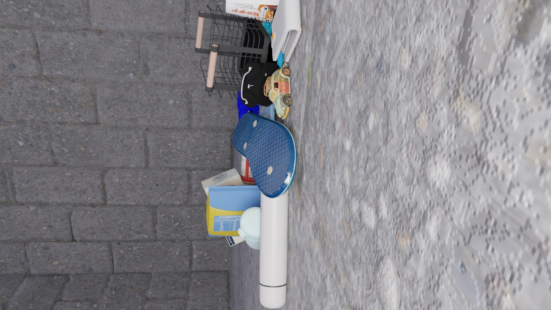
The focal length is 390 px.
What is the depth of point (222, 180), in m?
1.097
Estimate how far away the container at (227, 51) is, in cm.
96.1
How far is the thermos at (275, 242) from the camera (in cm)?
74.3
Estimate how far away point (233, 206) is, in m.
0.927
